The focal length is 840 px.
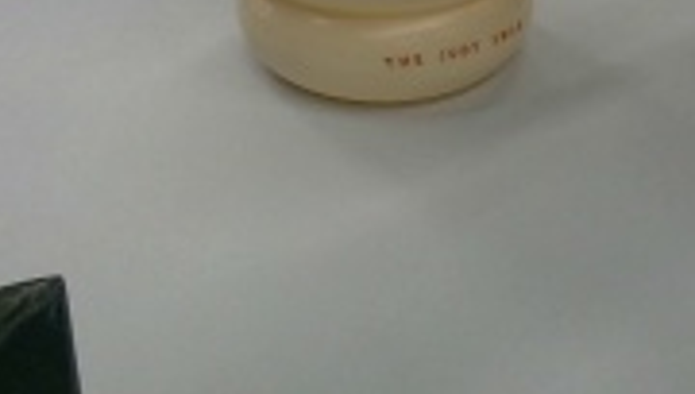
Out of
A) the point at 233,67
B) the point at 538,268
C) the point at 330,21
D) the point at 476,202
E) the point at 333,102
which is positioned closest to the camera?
the point at 538,268

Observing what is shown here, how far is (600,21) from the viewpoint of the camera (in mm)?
325

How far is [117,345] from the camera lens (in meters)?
0.212

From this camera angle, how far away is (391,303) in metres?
0.217

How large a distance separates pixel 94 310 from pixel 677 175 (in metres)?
0.173

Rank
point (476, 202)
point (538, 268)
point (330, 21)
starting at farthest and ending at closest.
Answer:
point (330, 21) > point (476, 202) > point (538, 268)

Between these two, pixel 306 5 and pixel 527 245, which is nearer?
pixel 527 245

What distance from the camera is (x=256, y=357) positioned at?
20.6 centimetres

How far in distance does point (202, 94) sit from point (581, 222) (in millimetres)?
138

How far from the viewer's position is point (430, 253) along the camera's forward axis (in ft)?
0.755

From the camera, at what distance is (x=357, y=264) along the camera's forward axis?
0.229 meters

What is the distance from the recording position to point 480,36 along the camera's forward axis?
270mm

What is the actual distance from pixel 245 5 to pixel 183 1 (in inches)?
2.77

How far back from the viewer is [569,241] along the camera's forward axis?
9.08 inches

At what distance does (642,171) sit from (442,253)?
0.073 m

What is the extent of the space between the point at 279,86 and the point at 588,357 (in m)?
0.151

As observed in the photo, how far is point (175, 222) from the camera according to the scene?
0.809 ft

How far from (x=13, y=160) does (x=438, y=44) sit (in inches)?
5.45

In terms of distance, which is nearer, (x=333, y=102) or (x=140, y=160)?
(x=140, y=160)

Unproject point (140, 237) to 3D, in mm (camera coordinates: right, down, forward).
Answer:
(-58, 12, 242)

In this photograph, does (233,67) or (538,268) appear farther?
(233,67)

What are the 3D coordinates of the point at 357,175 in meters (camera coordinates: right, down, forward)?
(0.004, -0.006, 0.259)

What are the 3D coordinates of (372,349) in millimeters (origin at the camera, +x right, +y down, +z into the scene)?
(7, 38, 206)
